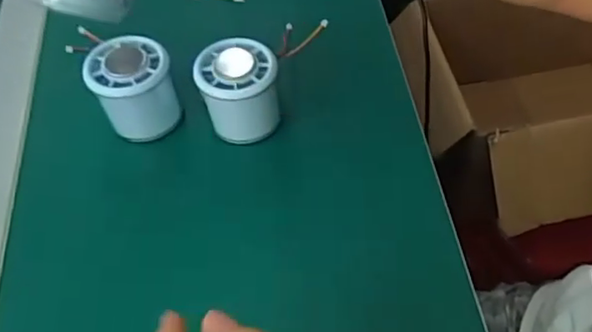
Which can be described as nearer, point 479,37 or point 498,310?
point 498,310

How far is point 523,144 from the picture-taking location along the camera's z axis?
544 mm

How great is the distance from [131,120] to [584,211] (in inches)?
17.12

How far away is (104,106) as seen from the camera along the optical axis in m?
0.446

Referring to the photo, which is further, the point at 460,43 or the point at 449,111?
the point at 460,43

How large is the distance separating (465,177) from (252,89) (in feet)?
0.940

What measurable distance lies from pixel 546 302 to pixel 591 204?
0.130 meters

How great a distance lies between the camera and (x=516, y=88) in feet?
2.664

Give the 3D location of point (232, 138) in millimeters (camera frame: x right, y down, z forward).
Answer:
(-45, -21, 448)

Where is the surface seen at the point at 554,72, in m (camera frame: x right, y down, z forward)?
(0.367, -0.133, 0.799)

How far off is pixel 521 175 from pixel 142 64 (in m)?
0.357

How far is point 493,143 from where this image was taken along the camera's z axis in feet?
1.762

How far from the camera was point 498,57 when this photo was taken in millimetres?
783

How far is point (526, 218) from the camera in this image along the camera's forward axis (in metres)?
0.563

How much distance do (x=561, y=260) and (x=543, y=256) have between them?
0.84 inches

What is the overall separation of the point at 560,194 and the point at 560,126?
69mm

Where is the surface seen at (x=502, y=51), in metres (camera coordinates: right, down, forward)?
(0.282, -0.157, 0.777)

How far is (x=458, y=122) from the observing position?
1.998ft

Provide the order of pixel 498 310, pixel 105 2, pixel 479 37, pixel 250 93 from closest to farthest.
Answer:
1. pixel 105 2
2. pixel 250 93
3. pixel 498 310
4. pixel 479 37

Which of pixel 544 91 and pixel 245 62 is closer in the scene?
pixel 245 62

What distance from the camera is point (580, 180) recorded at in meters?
0.558

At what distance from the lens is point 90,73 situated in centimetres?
42.6

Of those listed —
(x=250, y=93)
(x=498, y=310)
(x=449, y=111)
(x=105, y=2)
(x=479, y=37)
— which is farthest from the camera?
(x=479, y=37)
